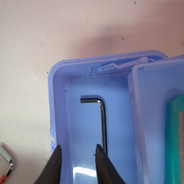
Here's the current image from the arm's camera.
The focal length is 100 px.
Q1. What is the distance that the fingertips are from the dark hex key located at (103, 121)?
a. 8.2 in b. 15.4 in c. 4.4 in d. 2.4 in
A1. c

